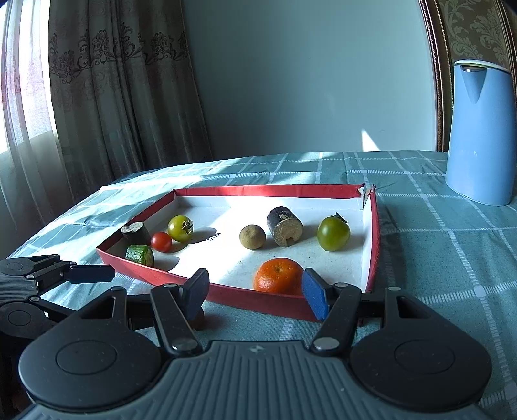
<question>If the brown round fruit located at <252, 236> were nudged slightly to the right in the image, would the gap between it and the small green tomato located at <332, 229> in the photo shrink? Format: JSON</question>
<answer>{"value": "yes"}</answer>
<question>In an unmirrored copy of the camera image, which side of the small green tomato located at <332, 229> would the brown round fruit located at <252, 236> appear on: left or right? Format: JSON</question>
<answer>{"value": "left"}</answer>
<question>Would the NumPy slice img[:, img.shape[1] // 2:] include the red tomato located at <160, 241>? Format: JSON</question>
<answer>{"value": "no"}</answer>
